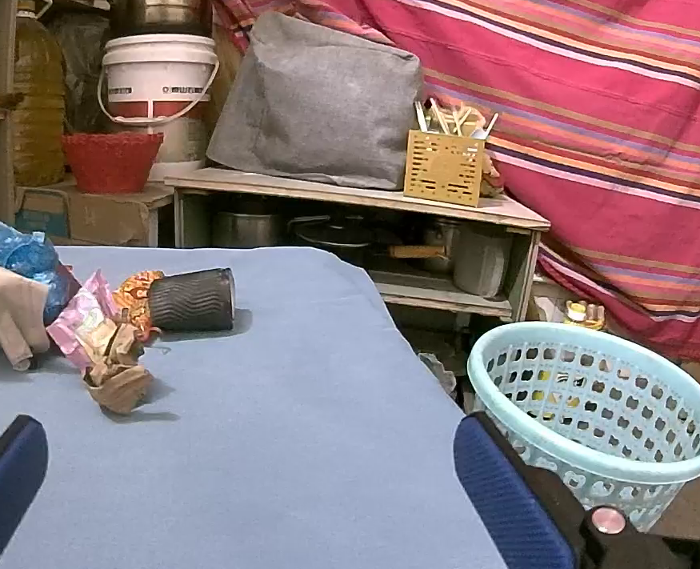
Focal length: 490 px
Input: need distance the cup located at (x=194, y=298) to the point at (x=334, y=429)
Output: 183 mm
Input: Tell me how far into the scene the point at (x=502, y=14) sits, measured from the camera.
Output: 1130 mm
Input: What's the depth of the point at (x=616, y=386) in this frame?
Output: 479 mm
Input: How far is the point at (x=549, y=361) located from the point at (x=484, y=446)?
Output: 446 mm
Input: Is the light blue basket located at (x=594, y=406) further back in the scene than the cup located at (x=194, y=298)? Write 1 for yes and 0 for no.
Output: 1
